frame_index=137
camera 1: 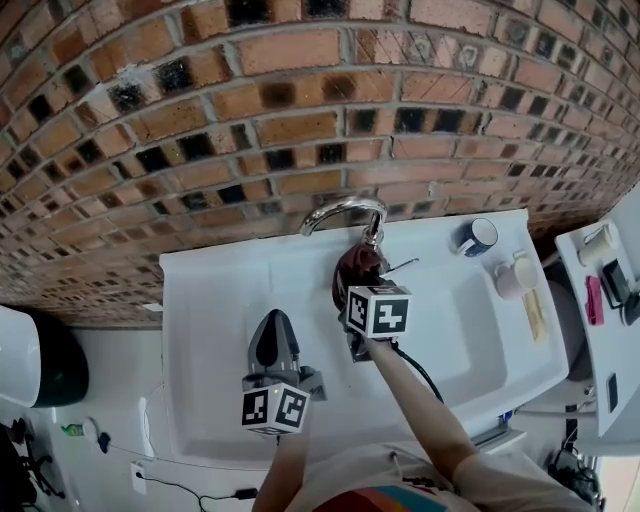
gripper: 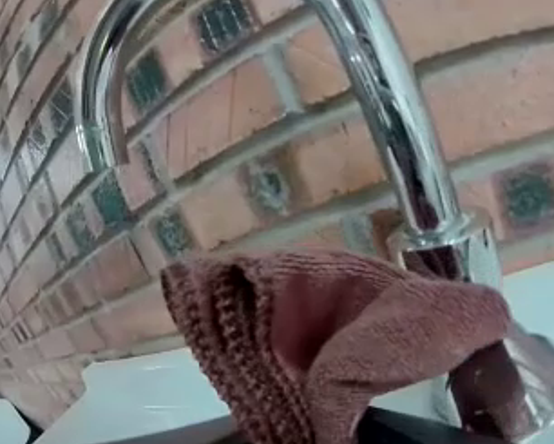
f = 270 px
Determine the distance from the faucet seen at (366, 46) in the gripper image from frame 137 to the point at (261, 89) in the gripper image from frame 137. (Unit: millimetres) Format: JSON {"result_mm": 107}
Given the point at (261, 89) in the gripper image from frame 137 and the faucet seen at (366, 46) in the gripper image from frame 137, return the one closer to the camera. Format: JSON {"result": "faucet seen at (366, 46) in the gripper image from frame 137"}
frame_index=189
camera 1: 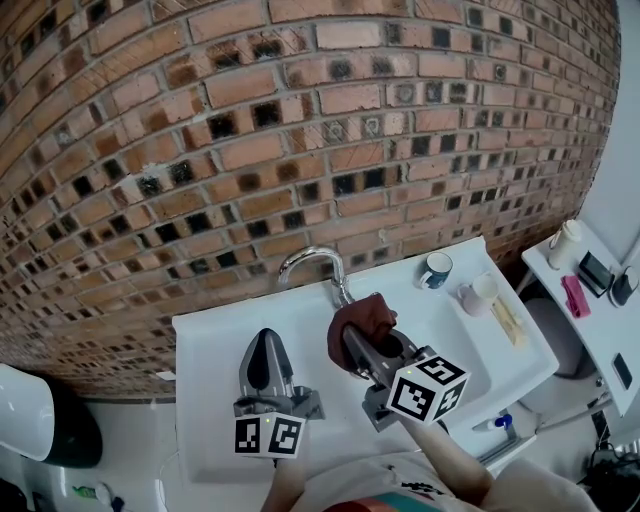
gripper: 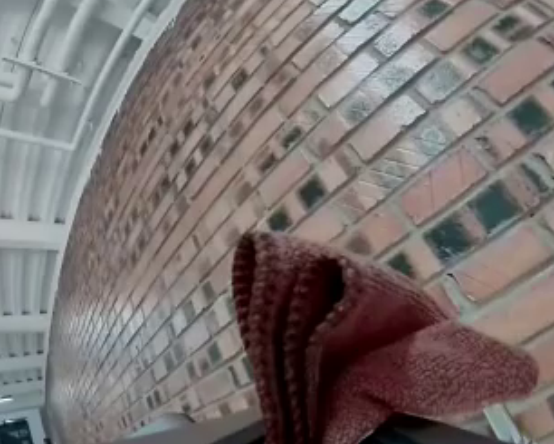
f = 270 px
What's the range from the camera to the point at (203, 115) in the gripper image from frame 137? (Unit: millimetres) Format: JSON {"result_mm": 201}
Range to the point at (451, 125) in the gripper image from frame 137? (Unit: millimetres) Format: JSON {"result_mm": 140}
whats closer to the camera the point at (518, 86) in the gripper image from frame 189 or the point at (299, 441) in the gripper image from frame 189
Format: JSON {"result": "point at (299, 441) in the gripper image from frame 189"}
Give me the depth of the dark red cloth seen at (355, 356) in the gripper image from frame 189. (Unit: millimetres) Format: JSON {"result_mm": 77}
